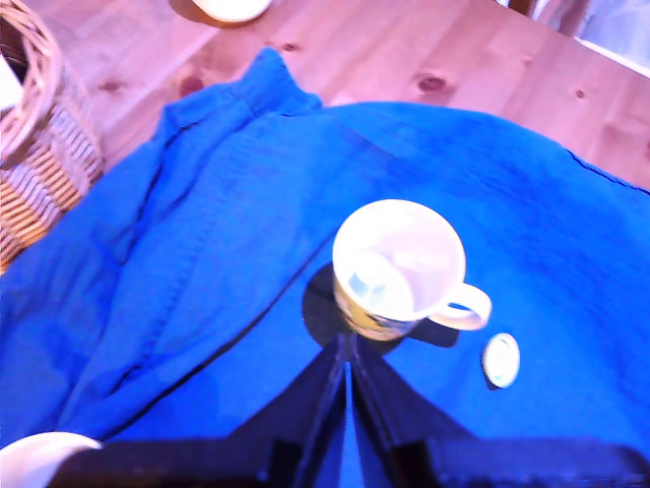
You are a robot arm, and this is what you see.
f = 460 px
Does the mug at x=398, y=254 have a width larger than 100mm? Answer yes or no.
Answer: No
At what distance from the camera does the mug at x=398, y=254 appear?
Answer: 286mm
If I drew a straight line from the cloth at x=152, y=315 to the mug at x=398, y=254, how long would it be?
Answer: 170mm
